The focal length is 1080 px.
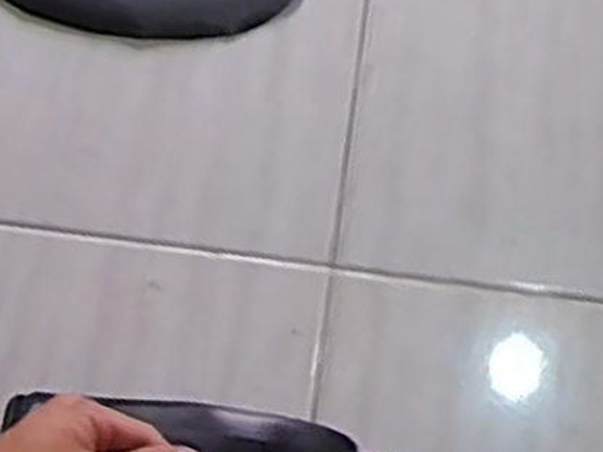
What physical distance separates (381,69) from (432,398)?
0.255 metres

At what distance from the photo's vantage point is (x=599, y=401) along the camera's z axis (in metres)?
0.740

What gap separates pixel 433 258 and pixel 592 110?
0.178 metres

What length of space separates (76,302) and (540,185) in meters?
0.350

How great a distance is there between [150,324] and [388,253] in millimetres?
177

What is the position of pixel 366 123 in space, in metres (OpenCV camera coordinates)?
(0.049, -0.077, 0.814)

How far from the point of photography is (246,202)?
0.792 m

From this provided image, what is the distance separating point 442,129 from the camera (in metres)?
0.819

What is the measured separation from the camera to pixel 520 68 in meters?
0.844

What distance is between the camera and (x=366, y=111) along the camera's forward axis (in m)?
0.817

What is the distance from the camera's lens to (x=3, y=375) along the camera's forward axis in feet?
2.470

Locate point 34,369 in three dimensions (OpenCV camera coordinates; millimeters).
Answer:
(-185, 99, 756)

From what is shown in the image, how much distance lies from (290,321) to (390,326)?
0.071m

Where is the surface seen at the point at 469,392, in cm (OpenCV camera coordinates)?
(11.7, 11.6, 75.4)

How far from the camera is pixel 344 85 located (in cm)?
82.4

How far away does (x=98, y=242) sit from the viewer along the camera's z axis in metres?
0.774

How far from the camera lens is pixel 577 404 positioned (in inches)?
29.10

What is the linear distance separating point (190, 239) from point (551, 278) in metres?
0.261
